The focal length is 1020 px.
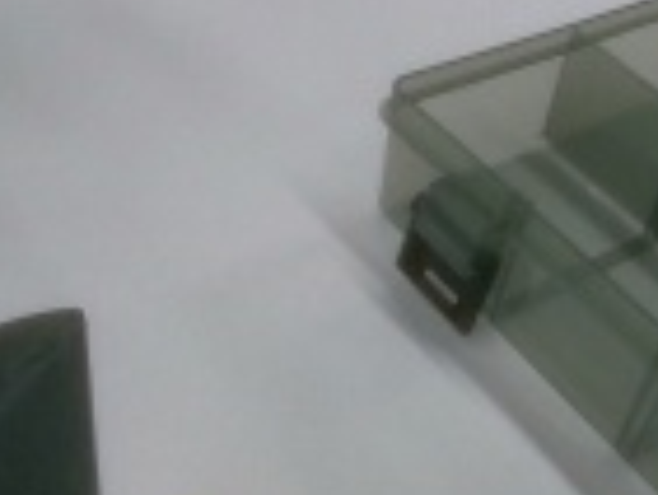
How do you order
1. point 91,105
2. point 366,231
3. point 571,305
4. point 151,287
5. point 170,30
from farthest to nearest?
1. point 170,30
2. point 91,105
3. point 366,231
4. point 151,287
5. point 571,305

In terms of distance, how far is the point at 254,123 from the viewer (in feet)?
0.99

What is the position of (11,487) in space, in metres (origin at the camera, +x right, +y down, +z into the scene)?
(-0.024, 0.018, 0.077)

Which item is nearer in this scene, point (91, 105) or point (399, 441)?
point (399, 441)

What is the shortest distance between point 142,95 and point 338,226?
7.7 centimetres

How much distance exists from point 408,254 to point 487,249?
2.9 cm

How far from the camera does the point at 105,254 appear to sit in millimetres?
258

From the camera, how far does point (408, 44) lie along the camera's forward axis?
1.117 ft

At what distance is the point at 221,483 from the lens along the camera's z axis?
0.697 ft

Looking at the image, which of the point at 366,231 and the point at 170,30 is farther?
the point at 170,30

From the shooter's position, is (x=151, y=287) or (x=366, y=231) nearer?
(x=151, y=287)

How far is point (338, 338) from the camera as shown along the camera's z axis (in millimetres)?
244

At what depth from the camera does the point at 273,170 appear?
0.29m

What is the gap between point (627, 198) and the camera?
282 mm

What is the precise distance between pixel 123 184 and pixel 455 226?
0.10 m

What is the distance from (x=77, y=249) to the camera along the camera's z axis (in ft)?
0.84

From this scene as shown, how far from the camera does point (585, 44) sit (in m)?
0.28

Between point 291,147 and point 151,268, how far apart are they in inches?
2.45

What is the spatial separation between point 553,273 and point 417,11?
0.16 meters

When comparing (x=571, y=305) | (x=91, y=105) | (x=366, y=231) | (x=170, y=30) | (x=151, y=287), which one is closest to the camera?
(x=571, y=305)

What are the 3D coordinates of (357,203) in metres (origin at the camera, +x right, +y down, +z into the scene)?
(0.008, -0.012, 0.280)

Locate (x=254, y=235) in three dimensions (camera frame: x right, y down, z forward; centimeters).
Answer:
(-1.9, -0.3, 26.7)

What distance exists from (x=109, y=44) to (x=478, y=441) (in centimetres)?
17.7
